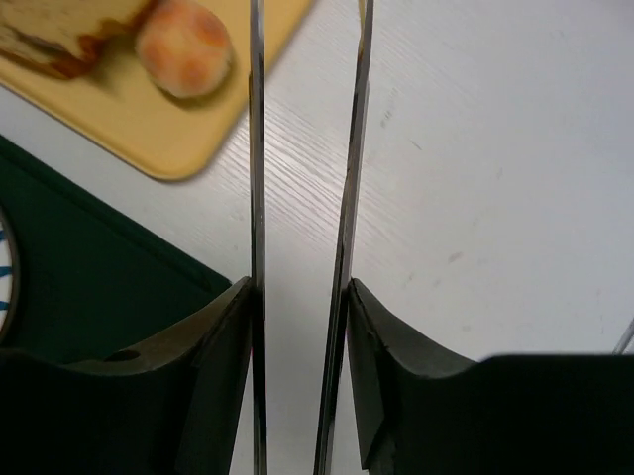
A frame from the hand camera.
front-most of the spot at (196, 372), the spot at (296, 322) - The spot at (196, 372)
the spot at (309, 160) camera range - 310 millimetres
range to the spot at (455, 327) - 323 millimetres
depth reading for the spot at (38, 29) - 244 millimetres
depth to the spot at (275, 188) - 308 millimetres
